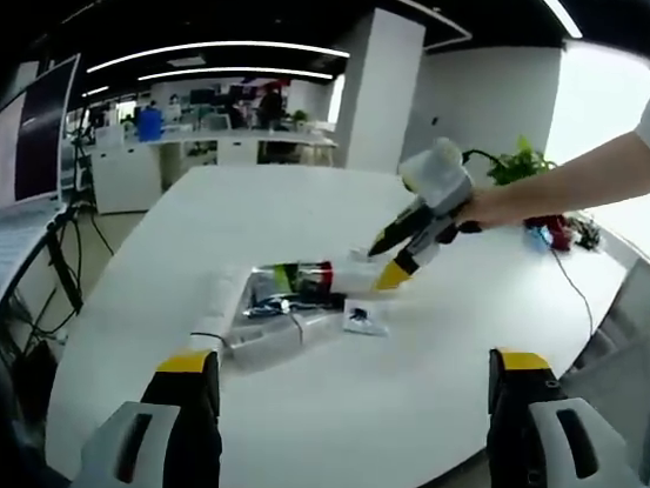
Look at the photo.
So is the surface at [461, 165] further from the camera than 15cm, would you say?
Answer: Yes.
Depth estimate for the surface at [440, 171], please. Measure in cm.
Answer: 24.8cm or so.
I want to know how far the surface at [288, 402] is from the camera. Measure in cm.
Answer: Depth: 20.3cm.
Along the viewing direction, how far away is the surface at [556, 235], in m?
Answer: Estimated at 0.662m.
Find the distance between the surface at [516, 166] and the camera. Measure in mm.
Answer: 780mm from the camera.
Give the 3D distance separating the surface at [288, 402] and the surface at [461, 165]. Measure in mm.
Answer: Looks like 312mm.
